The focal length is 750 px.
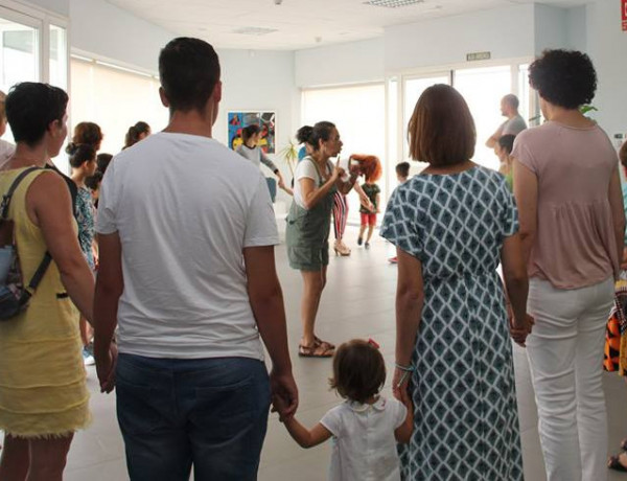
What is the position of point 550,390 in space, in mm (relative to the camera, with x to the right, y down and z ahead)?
(821, 520, 2617)

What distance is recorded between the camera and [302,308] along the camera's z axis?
17.1 ft

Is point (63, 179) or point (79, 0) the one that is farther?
point (79, 0)

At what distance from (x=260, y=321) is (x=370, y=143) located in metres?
14.4

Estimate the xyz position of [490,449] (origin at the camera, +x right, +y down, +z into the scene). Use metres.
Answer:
(0.51, 0.60, 2.16)

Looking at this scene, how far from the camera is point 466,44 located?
12539mm

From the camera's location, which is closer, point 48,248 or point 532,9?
point 48,248

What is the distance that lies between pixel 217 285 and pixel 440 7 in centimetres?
1123

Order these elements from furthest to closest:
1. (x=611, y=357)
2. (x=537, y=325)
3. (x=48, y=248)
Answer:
(x=611, y=357)
(x=537, y=325)
(x=48, y=248)

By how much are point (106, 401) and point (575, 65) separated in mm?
3126

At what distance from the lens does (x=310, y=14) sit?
1260cm

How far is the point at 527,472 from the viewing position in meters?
3.26

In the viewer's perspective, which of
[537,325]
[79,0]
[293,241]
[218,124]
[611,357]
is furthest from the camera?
[218,124]

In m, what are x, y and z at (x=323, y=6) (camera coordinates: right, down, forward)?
(0.16, -3.71, 11.97)

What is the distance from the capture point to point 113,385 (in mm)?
1938

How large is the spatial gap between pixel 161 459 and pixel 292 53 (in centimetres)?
1608

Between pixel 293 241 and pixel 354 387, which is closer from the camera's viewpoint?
pixel 354 387

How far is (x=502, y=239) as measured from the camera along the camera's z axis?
2.20 m

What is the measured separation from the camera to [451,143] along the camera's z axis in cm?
214

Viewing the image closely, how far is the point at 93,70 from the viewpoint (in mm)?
11320

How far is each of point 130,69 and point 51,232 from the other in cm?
1095

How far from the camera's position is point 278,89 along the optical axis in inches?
672

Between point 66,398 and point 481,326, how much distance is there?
1.24 meters
